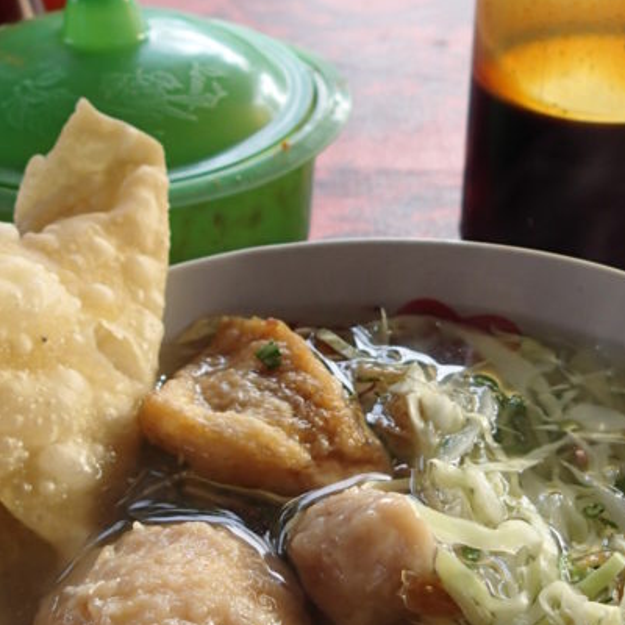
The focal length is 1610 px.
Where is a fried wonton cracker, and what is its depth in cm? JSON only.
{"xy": [36, 324], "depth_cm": 30.7}
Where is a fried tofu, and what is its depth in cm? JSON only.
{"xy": [263, 413], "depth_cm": 32.0}
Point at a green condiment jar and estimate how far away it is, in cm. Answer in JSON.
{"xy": [139, 82], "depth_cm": 36.4}
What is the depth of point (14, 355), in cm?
30.4
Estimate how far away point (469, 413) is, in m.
0.33
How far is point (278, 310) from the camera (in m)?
0.34
